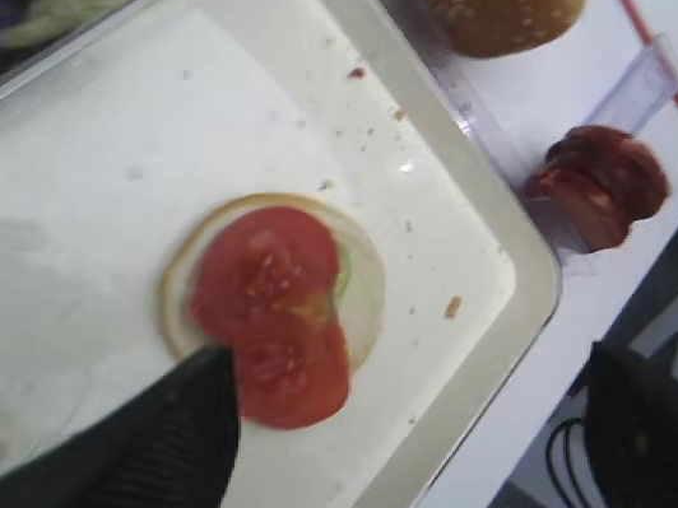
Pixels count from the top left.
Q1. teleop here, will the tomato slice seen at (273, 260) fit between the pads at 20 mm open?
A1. No.

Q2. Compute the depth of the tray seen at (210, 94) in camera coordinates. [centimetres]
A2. 25

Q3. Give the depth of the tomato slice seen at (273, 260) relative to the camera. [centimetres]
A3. 24

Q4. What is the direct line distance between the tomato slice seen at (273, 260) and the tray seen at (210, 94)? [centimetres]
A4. 7

